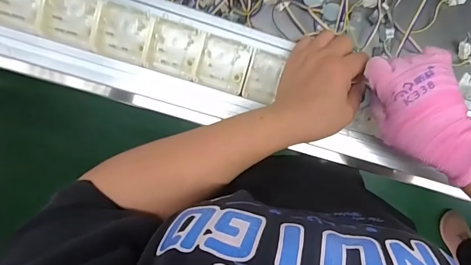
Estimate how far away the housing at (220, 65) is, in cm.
38.3
